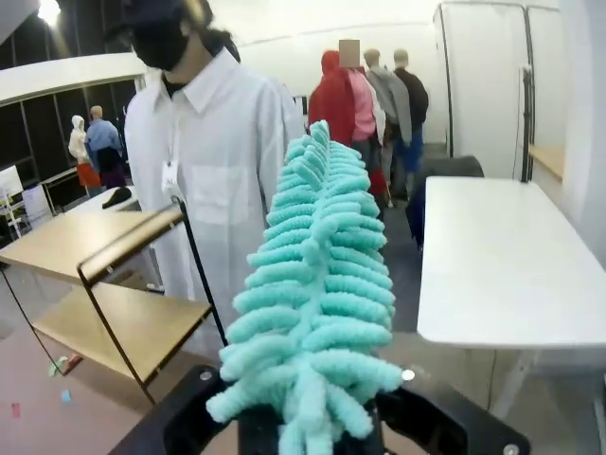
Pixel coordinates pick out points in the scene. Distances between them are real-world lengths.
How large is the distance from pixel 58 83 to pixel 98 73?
2.743ft

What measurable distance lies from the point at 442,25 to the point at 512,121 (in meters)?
1.203

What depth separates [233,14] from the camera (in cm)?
455.3

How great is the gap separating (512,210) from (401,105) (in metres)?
2.197

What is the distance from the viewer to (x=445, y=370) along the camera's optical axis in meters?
1.489

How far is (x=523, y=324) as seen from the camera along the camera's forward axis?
0.625 metres

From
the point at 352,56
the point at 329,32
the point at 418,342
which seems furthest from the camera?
the point at 329,32

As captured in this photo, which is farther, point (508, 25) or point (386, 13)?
point (386, 13)

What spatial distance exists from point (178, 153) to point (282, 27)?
15.873ft

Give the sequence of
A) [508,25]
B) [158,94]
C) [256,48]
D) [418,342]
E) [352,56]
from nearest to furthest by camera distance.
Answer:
[158,94], [418,342], [352,56], [508,25], [256,48]

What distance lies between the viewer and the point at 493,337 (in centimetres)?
61.3

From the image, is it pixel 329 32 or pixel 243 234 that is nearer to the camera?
pixel 243 234

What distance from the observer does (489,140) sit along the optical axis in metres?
3.060

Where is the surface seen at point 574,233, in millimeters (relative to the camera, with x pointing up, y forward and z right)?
(8, 916, 937)

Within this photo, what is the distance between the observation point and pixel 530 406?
1.166 m

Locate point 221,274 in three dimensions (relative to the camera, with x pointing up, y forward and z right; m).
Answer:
(-0.091, 0.791, -0.196)

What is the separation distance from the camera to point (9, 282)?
122.50 inches

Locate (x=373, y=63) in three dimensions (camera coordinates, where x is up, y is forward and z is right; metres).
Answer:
(1.662, 2.968, 0.675)

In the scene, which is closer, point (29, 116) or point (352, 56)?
point (352, 56)

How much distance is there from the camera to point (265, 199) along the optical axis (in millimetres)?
745

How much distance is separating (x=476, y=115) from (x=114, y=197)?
10.850 feet

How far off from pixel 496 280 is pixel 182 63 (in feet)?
2.976

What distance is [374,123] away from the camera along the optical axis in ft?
7.497
